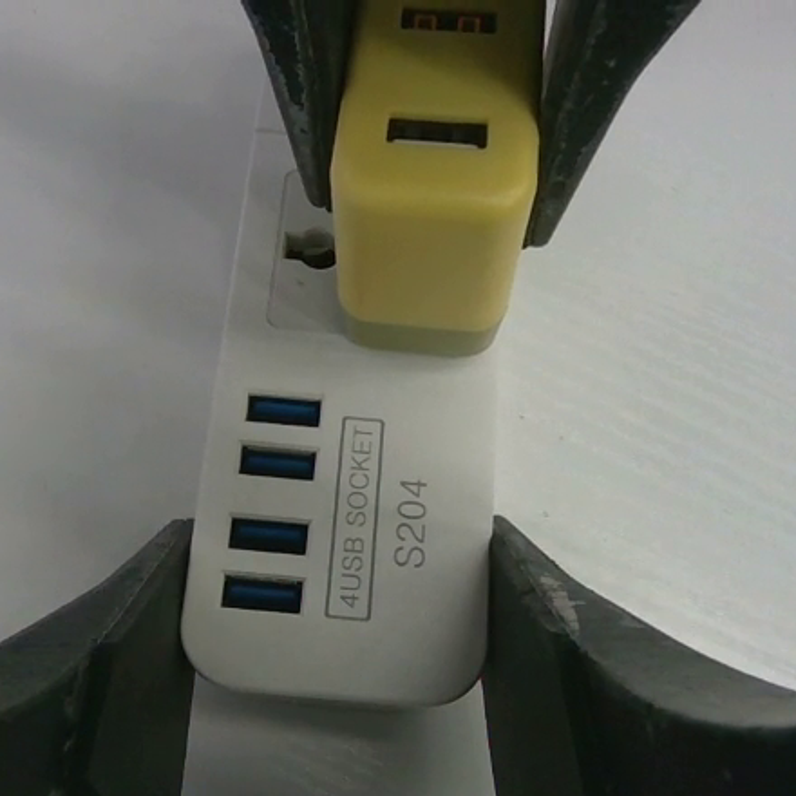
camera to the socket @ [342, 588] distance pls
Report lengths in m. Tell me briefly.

0.121 meters, roughly.

